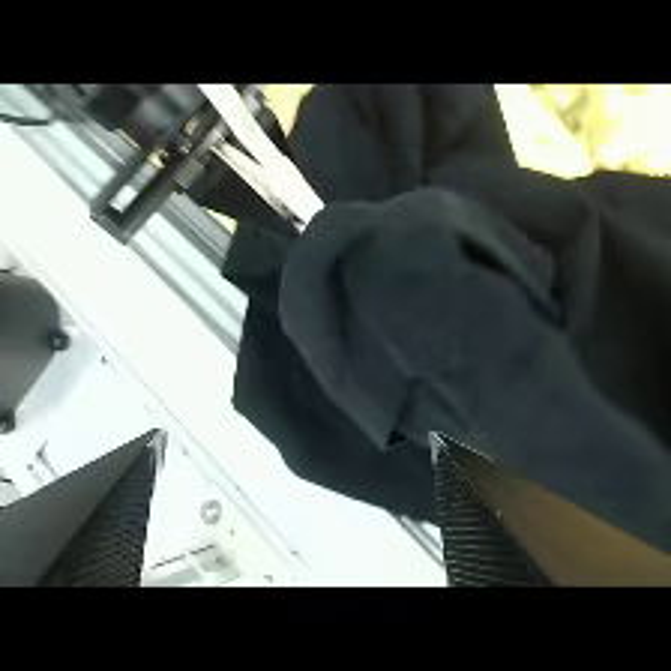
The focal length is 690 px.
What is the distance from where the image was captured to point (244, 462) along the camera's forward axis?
576mm

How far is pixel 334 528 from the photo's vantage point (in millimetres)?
537

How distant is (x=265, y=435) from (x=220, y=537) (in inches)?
3.89

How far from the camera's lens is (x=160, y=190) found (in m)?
0.336

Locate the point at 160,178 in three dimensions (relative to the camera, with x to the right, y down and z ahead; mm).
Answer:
(-64, -94, 335)

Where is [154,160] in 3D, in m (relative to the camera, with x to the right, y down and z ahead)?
(-0.066, -0.103, 0.333)

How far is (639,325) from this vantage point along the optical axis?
14.59 inches

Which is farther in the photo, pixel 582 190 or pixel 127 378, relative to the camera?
pixel 127 378

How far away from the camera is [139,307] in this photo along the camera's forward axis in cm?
63.5

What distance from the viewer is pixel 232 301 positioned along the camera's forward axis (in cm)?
59.1

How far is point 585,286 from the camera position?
373 mm

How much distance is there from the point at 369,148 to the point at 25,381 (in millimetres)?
398

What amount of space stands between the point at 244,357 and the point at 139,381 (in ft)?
0.383

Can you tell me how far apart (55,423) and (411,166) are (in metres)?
0.422

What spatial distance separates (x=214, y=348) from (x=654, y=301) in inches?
13.63

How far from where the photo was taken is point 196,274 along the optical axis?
0.609 m

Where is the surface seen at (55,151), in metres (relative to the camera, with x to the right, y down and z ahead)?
(-0.236, -0.222, 0.691)

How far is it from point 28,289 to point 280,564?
0.348m

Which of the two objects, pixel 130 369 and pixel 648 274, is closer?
pixel 648 274

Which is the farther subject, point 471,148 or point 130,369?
point 130,369

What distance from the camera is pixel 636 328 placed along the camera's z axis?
371mm
